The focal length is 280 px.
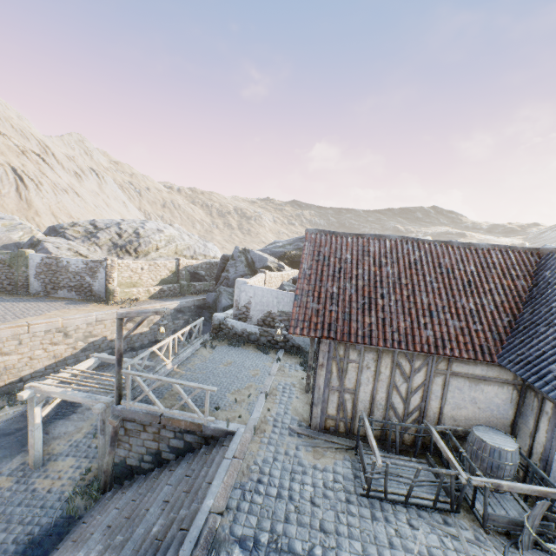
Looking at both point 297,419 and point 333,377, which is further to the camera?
point 297,419

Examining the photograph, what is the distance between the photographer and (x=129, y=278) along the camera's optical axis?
71.4 feet

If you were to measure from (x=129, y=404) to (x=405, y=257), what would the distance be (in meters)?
9.89

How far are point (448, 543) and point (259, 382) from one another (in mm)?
6847

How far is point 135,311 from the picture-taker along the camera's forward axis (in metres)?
8.45

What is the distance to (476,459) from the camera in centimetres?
670

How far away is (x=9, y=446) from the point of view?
10.8 metres

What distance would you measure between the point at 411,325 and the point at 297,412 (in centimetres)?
457

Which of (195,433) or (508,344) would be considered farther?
(195,433)

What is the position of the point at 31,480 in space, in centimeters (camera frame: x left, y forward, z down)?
(835, 942, 688)

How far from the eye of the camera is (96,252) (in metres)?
25.6

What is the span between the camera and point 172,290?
79.1 ft

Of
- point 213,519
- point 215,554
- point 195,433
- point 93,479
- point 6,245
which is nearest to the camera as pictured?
point 215,554

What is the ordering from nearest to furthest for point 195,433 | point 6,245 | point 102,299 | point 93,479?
1. point 195,433
2. point 93,479
3. point 102,299
4. point 6,245

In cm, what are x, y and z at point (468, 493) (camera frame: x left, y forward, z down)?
(-436, 636, 494)

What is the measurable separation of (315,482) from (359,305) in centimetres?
459

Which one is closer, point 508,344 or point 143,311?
point 508,344

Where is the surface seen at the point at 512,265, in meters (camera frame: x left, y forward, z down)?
(-7.54, 8.95, -0.41)

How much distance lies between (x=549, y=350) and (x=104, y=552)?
426 inches

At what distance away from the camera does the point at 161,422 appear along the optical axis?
8.34m

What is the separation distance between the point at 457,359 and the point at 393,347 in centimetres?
166

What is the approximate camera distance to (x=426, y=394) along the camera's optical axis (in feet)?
24.8

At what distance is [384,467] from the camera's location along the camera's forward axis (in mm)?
6969
